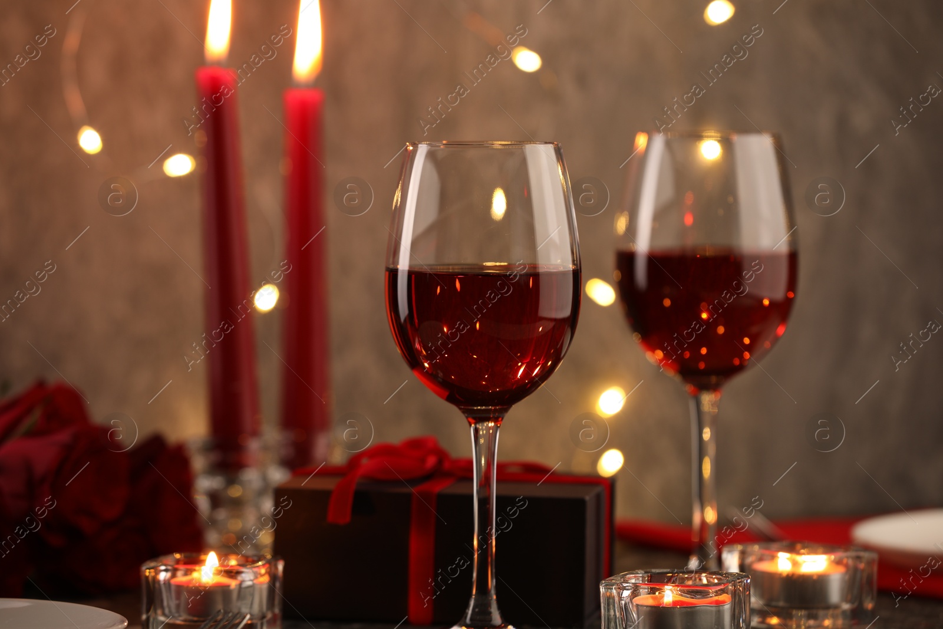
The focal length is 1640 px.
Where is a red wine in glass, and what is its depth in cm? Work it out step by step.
Pixel: (484, 328)
Opposite edges: (393, 328), (574, 326)
Size in the image = √((574 − 393)² + (328 − 326)²) = 181 px
Physical size ≈ 7.0 cm
Depth = focal length × physical size / size in the image = 1640 × 7.0 / 181 = 63.4 cm
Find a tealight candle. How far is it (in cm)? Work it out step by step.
Pixel: (800, 581)
Opposite edges: (752, 578), (847, 584)
Size in the image = √((847 − 752)² + (584 − 578)²) = 95 px
Physical size ≈ 4.0 cm
Depth = focal length × physical size / size in the image = 1640 × 4.0 / 95 = 69.1 cm
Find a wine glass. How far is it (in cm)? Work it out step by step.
Pixel: (705, 275)
Opposite edges: (702, 565), (705, 131)
Size in the image = √((705 − 702)² + (565 − 131)²) = 434 px
Physical size ≈ 19.8 cm
Depth = focal length × physical size / size in the image = 1640 × 19.8 / 434 = 74.8 cm
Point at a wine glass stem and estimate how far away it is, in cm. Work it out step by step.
Pixel: (704, 481)
Opposite edges: (704, 391), (704, 567)
Size in the image = 567 − 391 = 176 px
Physical size ≈ 8.3 cm
Depth = focal length × physical size / size in the image = 1640 × 8.3 / 176 = 77.3 cm
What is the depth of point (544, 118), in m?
1.03
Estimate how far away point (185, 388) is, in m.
0.97
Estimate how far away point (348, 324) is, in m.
1.02
